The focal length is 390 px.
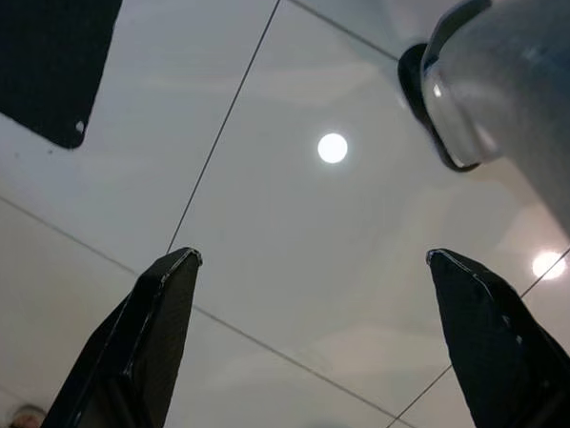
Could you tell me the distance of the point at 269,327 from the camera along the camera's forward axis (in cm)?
77.9

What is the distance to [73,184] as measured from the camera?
2.566 feet

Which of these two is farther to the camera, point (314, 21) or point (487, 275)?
point (314, 21)

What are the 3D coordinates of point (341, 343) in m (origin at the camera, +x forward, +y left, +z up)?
(0.765, -0.112, -0.257)

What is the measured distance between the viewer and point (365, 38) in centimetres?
55.5

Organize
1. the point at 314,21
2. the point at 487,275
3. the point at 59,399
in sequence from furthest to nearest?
the point at 314,21, the point at 487,275, the point at 59,399

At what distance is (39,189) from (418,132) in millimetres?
759

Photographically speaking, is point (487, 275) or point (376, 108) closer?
point (487, 275)

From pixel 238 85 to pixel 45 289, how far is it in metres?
0.663

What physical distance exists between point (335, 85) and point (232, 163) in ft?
0.708

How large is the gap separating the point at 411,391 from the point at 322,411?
0.635ft

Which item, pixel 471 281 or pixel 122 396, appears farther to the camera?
pixel 471 281

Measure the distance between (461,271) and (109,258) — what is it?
84.2 cm

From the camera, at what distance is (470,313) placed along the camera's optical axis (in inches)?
3.53

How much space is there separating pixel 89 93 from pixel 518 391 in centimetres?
75.6

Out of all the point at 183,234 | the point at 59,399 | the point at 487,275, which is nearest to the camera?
the point at 59,399

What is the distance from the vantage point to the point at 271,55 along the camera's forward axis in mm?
590

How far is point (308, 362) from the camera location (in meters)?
0.792

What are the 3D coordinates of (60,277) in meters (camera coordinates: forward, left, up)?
(0.865, 0.504, -0.143)

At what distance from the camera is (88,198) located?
2.577 feet

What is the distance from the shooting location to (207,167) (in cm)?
67.9

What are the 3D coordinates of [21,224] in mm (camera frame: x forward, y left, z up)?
(849, 582, -23)

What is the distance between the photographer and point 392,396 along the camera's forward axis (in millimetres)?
781
